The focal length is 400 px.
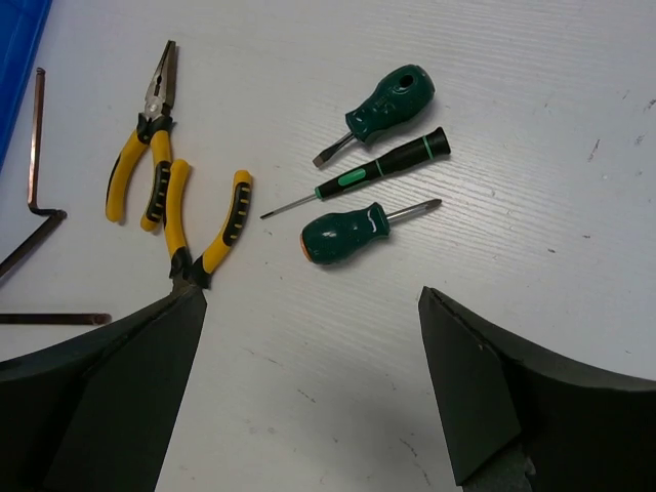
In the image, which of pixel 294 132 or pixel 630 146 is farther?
pixel 294 132

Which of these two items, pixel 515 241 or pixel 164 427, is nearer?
pixel 164 427

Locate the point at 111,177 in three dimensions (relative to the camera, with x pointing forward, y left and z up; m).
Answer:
(0.341, 0.186, 0.064)

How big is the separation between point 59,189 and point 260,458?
0.306m

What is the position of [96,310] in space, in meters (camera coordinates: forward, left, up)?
(0.356, 0.207, -0.052)

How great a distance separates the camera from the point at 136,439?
0.099 m

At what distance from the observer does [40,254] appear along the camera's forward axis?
1.243ft

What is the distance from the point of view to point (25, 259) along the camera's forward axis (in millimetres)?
384

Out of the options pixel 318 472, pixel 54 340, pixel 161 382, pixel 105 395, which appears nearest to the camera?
pixel 105 395

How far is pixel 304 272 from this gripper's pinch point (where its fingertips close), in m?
0.152

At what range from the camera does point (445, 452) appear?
10.49 inches

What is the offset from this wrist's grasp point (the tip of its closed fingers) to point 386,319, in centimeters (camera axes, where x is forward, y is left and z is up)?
(13.3, -4.7, -3.1)

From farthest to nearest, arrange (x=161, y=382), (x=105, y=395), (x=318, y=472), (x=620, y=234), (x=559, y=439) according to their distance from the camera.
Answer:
(x=318, y=472) → (x=620, y=234) → (x=161, y=382) → (x=105, y=395) → (x=559, y=439)

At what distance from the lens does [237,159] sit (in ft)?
1.059

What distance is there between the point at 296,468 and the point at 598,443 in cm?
28.1

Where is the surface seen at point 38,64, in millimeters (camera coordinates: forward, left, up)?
(393, 287, 186)

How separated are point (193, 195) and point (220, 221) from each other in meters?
0.035

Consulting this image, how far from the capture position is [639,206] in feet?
0.793

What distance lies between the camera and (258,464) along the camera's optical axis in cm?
30.5

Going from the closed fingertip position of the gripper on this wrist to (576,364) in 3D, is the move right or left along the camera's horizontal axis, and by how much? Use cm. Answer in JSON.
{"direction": "right", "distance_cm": 5.9}

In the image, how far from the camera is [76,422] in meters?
0.075

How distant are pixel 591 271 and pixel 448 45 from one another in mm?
179

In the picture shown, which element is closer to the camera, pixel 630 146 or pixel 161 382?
pixel 161 382

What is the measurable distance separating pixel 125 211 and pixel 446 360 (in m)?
0.323

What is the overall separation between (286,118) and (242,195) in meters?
0.069

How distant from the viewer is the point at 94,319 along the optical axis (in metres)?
0.348

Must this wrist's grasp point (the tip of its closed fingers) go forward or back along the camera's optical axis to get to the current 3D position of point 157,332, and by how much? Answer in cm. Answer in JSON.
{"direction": "back", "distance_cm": 3.9}
